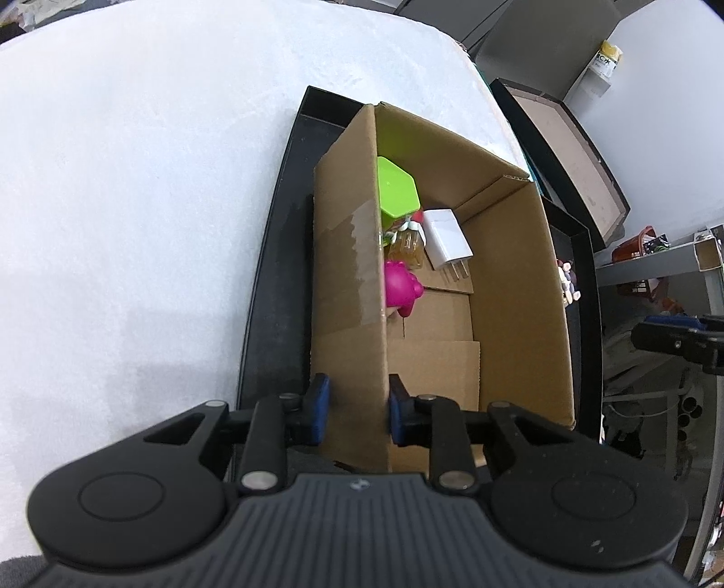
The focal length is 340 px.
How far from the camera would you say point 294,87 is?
0.281 metres

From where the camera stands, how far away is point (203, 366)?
20.0 cm

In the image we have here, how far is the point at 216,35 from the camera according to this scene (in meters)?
0.252

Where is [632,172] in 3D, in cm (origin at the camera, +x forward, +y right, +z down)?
(63.4, 74.7, -35.4)

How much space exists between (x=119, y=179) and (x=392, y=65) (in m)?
0.343

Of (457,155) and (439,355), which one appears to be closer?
(457,155)

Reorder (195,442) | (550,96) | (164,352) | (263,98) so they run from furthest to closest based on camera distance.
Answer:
1. (550,96)
2. (263,98)
3. (164,352)
4. (195,442)

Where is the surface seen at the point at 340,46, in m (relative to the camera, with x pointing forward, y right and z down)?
(0.322, -0.020, -0.310)

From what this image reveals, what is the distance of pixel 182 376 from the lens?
19.2 cm

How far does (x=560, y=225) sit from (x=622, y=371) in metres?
0.509

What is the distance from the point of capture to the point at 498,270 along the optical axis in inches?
10.48

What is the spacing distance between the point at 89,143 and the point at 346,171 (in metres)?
0.215

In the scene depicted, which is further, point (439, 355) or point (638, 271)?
point (638, 271)

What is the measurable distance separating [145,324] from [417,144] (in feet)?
0.718

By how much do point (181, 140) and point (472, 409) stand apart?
0.325m

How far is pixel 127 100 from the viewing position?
0.202 m

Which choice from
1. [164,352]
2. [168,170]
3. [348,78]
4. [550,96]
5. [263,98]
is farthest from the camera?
[550,96]

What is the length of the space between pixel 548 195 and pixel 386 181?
42.0cm

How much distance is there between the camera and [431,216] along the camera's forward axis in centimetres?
27.3

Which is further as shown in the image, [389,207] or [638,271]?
[638,271]

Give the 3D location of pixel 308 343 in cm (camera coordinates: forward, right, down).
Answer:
(23.1, -3.3, 2.8)

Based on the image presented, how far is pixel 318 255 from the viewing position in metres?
0.200

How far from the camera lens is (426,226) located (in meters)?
0.273
